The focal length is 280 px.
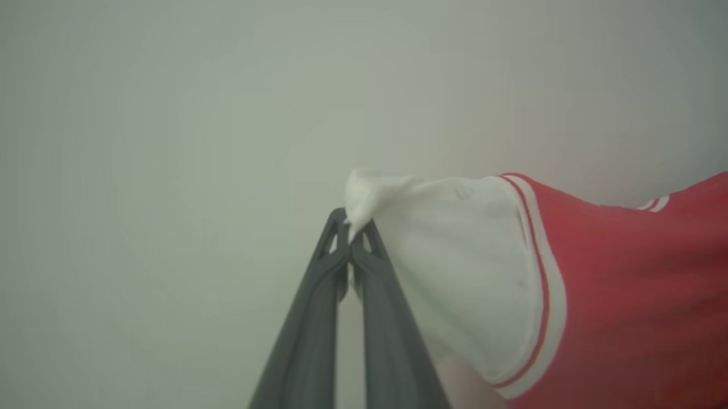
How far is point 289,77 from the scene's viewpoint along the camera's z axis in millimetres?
238

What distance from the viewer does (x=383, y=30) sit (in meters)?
0.241

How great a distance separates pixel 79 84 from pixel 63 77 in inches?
0.58

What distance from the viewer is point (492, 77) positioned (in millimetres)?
259

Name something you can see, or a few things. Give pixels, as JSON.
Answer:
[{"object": "garment", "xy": [626, 284]}]

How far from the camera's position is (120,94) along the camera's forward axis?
0.225m

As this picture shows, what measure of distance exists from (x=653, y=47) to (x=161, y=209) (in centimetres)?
51.3

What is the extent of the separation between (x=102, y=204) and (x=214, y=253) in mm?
103

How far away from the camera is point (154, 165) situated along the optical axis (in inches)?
9.25

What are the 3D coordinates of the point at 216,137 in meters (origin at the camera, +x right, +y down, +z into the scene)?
(-0.126, -0.051, 0.239)

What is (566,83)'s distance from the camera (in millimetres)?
273

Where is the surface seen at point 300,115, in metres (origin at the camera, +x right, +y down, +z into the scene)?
(-0.055, -0.071, 0.244)

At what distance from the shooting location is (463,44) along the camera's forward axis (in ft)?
0.820

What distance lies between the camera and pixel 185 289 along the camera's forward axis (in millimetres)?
248

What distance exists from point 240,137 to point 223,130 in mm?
15
